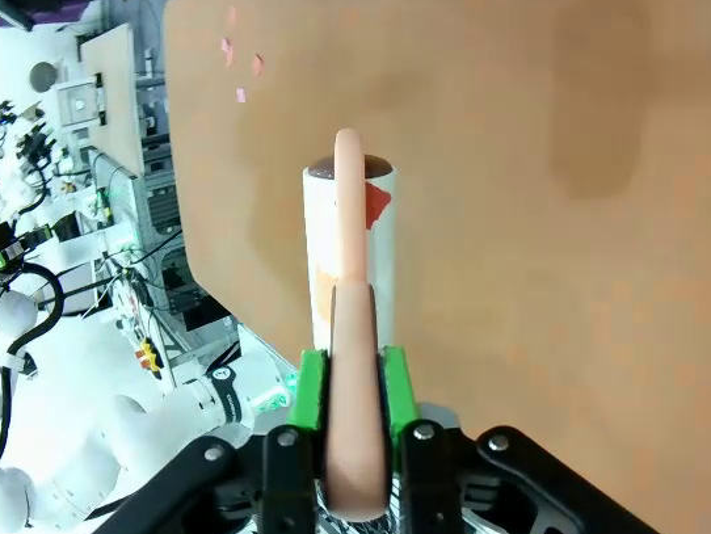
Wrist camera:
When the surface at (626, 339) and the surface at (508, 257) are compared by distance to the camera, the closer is the surface at (626, 339).
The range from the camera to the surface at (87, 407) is 141.9 inches.
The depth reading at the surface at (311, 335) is 26.1 inches.
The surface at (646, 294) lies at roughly 11.3 inches from the camera.
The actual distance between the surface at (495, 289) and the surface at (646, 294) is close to 5.3 inches.
